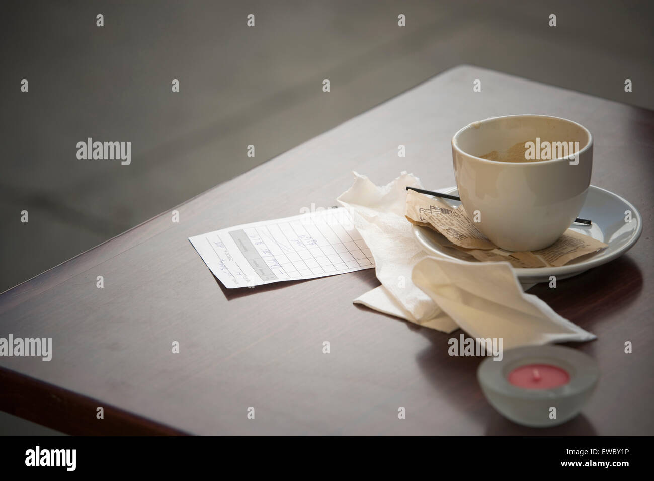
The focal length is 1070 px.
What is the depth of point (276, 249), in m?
0.792
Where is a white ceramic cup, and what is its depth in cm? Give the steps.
Location: (521, 184)
Edges: (452, 143), (580, 210)
Size in the image = sqrt((580 - 452)**2 + (210 - 143)**2) = 144 px
Actual size ~ 9.8 cm
Distance from the camera = focal length * actual size / size in the image = 1070 * 9.8 / 144 = 72.8 cm
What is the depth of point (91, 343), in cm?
70.0
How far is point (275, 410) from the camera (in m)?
0.633
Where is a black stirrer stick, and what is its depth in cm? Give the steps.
Location: (458, 198)
Edges: (406, 189), (590, 223)
Size in the image = sqrt((590 - 406)**2 + (223 - 189)**2) = 187 px
Actual size ~ 13.6 cm
Distance from the camera = focal length * actual size / size in the image = 1070 * 13.6 / 187 = 77.8 cm
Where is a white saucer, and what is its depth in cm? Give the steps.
Location: (599, 230)
Edges: (425, 248), (641, 228)
Size in the image = sqrt((641 - 425)**2 + (248 - 228)**2) = 217 px
Actual size ~ 15.3 cm
Distance from the camera = focal length * actual size / size in the image = 1070 * 15.3 / 217 = 75.4 cm
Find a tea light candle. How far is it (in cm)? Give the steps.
Location: (538, 383)
Edges: (482, 386), (597, 381)
Size in the image = sqrt((597 - 482)**2 + (386 - 381)**2) = 115 px
Actual size ~ 6.5 cm
Distance from the camera = focal length * actual size / size in the image = 1070 * 6.5 / 115 = 60.5 cm
